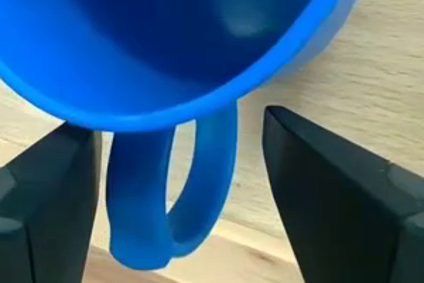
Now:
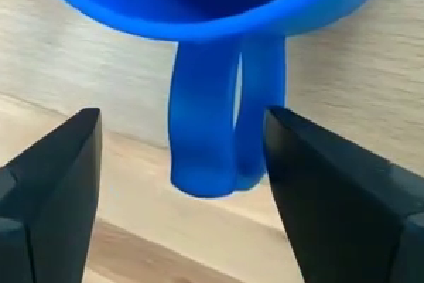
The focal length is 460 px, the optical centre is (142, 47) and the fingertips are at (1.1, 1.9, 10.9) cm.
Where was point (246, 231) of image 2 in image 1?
[228, 253]
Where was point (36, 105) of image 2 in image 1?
[5, 139]
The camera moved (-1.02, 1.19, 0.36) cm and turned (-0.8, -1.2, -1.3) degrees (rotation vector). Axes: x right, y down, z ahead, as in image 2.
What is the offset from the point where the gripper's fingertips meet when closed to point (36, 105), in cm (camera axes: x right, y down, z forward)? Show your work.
Match in image 1: (5, 139)
Lens distortion: small
With the camera's turn undone = (5, 139) rotated by (0.8, 1.2, 1.3) degrees = (14, 129)
Shift in y = 129 - 105 = 24 px
Pixels from centre = 129 - 47 = 82 px
Depth = (focal length * move down - pixels from centre * move ahead) / shift = (460 * 1.19 - 82 * 0.36) / 24 = (547.4 - 29.52) / 24 = 517.88 / 24 = 21.6 cm
Right of the camera = (x - centre x) * depth / focal length = (36 - 142) * 21.6 / 460 = -5.0 cm
Down from the camera = (y - centre y) * depth / focal length = (105 - 47) * 21.6 / 460 = 2.7 cm
From the fingertips = (right, down, depth) - fingertips = (-5.0, 2.7, 21.6) - (1.1, 1.9, 10.9) = (-6.1, 0.8, 10.7) cm
Between the fingers? no
